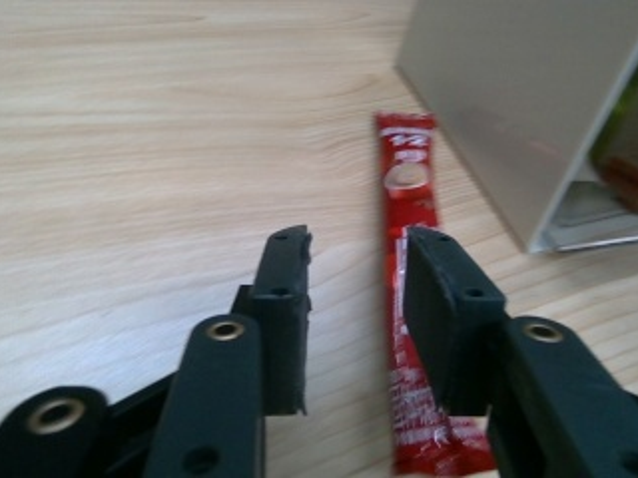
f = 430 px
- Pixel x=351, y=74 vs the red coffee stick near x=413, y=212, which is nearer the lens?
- The red coffee stick near x=413, y=212, by the look of it.
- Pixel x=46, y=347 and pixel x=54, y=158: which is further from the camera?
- That would be pixel x=54, y=158.
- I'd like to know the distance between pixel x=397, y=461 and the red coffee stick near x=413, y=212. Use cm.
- Just about 8.2 cm.
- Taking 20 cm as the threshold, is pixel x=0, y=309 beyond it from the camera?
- no
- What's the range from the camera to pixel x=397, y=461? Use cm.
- Around 10.8 cm.
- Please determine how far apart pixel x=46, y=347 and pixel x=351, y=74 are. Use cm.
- Straight line: 17.7 cm.
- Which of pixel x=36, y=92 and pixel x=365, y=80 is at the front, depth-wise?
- Should be pixel x=36, y=92.
